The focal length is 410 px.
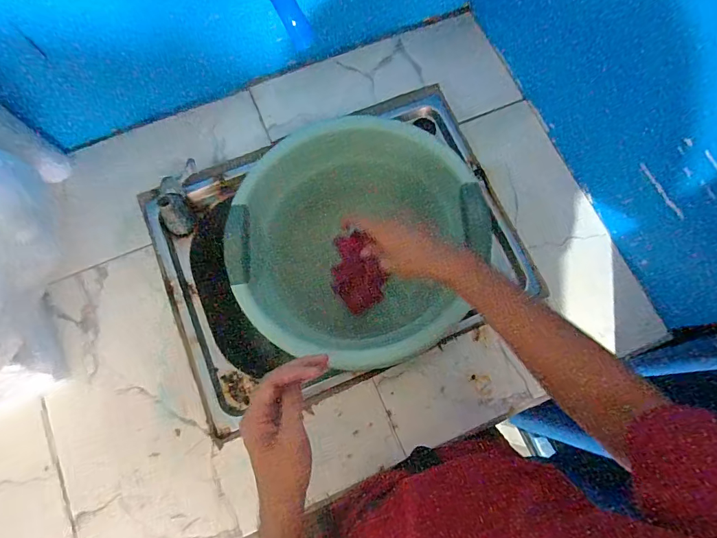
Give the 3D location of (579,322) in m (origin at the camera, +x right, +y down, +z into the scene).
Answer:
(0.313, 0.075, 0.574)

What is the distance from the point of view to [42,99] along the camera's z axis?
0.56 metres

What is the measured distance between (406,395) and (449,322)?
114 millimetres

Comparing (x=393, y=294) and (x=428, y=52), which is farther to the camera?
(x=428, y=52)

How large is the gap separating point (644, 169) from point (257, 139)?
1.757ft

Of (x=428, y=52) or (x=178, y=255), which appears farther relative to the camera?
(x=428, y=52)

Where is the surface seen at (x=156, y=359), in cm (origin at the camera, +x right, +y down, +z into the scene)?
(-27.5, 12.4, 55.3)

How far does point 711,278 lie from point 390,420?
0.42 metres

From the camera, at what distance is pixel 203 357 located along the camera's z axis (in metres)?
0.56

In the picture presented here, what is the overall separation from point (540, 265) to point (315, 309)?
33.5 centimetres

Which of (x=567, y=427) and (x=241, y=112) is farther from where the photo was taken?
(x=241, y=112)

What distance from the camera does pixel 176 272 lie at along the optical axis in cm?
58.8

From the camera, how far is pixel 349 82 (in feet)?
2.18

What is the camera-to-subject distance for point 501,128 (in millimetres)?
653

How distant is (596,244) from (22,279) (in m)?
0.72

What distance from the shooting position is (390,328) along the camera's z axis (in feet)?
1.83

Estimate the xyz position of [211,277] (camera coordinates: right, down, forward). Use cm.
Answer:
(-21.7, 1.3, 59.8)

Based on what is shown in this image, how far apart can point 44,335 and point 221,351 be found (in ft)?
0.70

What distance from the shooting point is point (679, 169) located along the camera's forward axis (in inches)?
18.36

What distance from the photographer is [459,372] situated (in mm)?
549

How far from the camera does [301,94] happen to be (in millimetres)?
656
